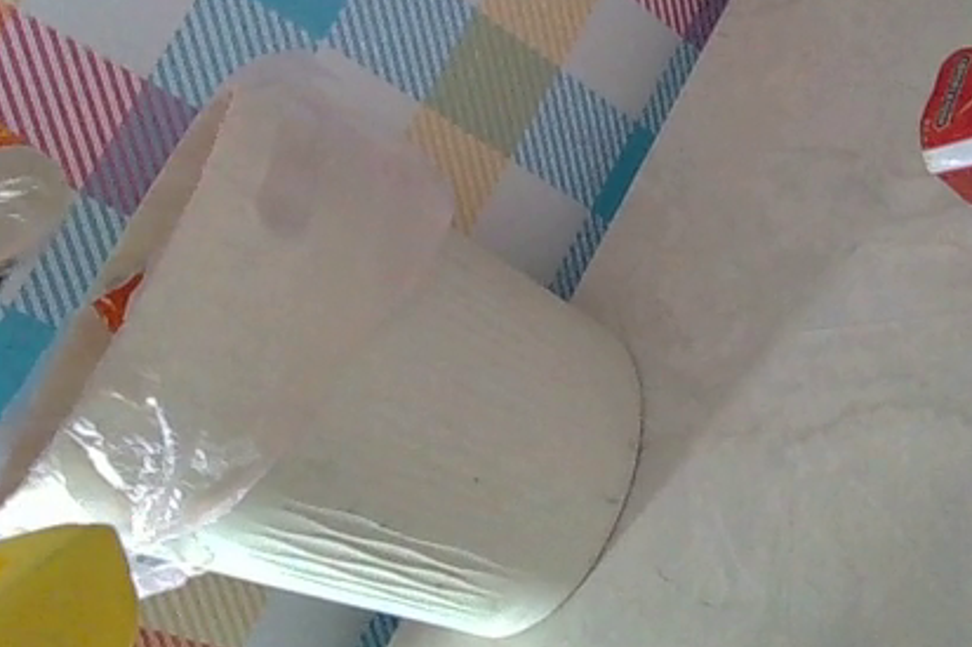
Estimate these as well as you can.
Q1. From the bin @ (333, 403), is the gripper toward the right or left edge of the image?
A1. right

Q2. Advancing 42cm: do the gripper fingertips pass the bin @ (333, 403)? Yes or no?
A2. yes

